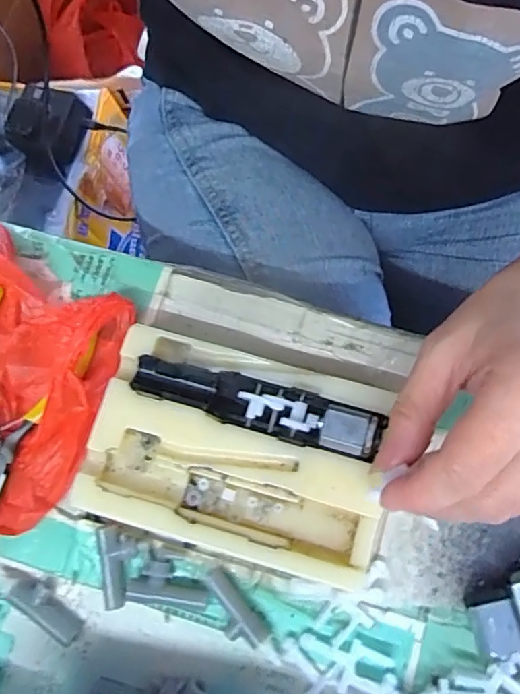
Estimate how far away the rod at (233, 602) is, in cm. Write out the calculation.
Opposite edges: (206, 572), (262, 643)
True size: about 4.1 cm
Size in pixels = sqrt((262 - 206)^2 + (643 - 572)^2) = 90 px
Focal length: about 530 px
Distance = focal length * true size / size in pixels = 530 * 4.1 / 90 = 24.1 cm
